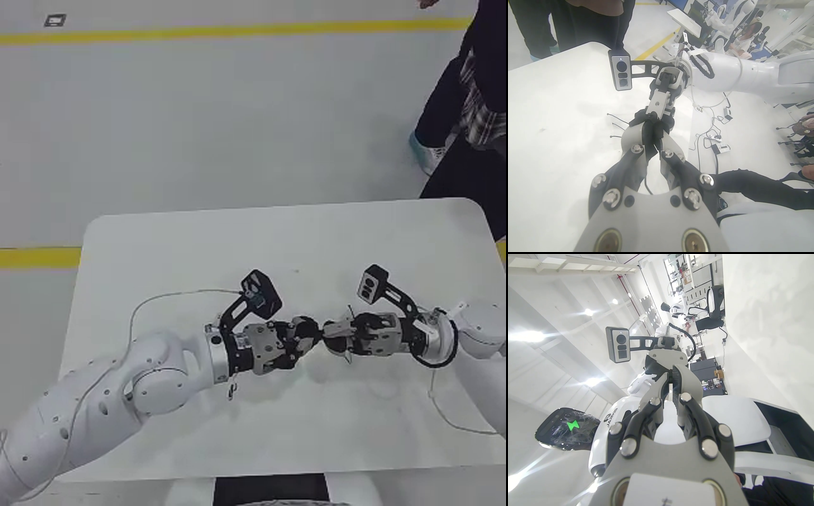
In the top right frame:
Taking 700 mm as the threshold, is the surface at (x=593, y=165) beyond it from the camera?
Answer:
no
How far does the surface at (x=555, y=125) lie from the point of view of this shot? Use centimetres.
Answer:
28 cm
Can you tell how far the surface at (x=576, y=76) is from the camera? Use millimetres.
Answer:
375 mm
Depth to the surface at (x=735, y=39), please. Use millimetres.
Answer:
2059 mm
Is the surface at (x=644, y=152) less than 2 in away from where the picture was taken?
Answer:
no
